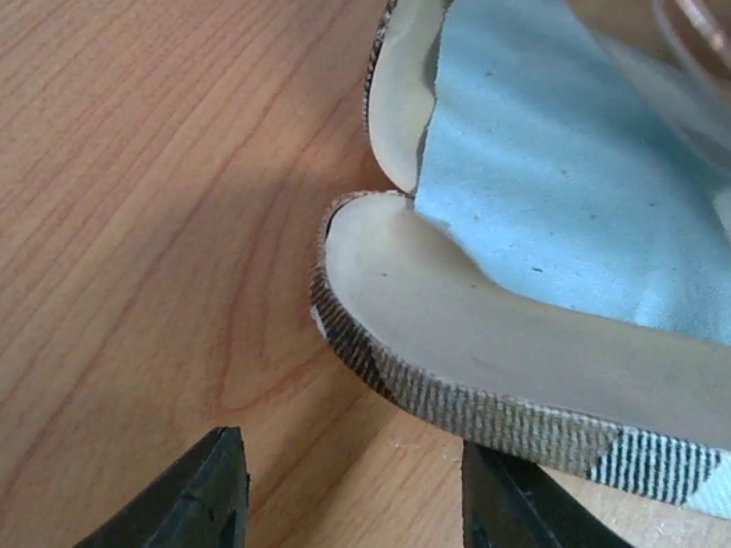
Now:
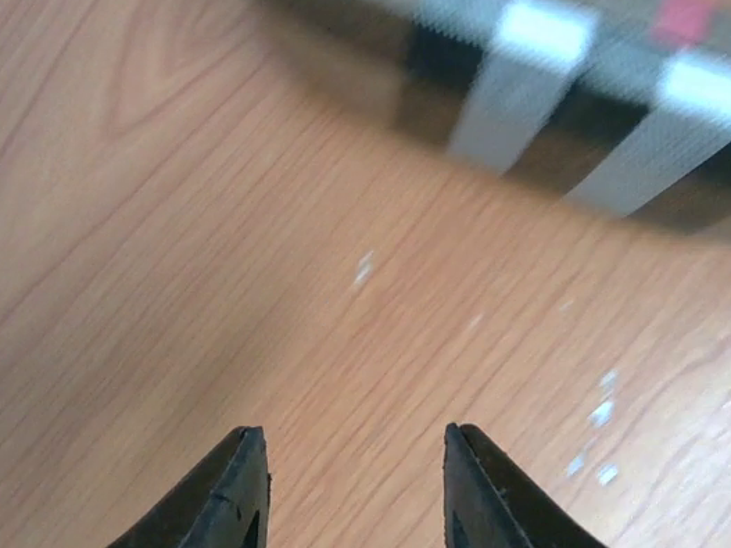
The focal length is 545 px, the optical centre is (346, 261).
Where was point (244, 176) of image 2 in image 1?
[414, 484]
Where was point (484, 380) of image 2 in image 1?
out of view
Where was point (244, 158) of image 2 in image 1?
[413, 456]
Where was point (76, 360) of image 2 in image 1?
out of view
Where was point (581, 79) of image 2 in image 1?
moved
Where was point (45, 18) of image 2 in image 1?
[116, 229]
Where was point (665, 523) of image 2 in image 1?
out of view
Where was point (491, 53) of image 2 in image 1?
moved
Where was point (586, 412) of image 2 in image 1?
out of view
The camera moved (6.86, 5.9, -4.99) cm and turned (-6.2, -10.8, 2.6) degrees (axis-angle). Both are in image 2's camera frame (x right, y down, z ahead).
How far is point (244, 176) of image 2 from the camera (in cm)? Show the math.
In image 1: (414, 484)
Lens distortion: small
With the camera's turn undone = (414, 484) rotated by (6.2, 10.8, -2.6) degrees = (526, 420)
Disparity in x = 526 - 244 = 282 px
Pixels from centre = 526 - 346 = 180 px
Depth = (focal length * move right - pixels from centre * move ahead) / disparity = (545 * 6.86 - 180 * (-4.99)) / 282 = (3738.7 - (-898.2)) / 282 = 4636.9 / 282 = 16.4 cm
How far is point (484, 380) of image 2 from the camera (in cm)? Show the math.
In image 1: out of view, so can't triangulate
Depth by eye ~ 15.6 cm
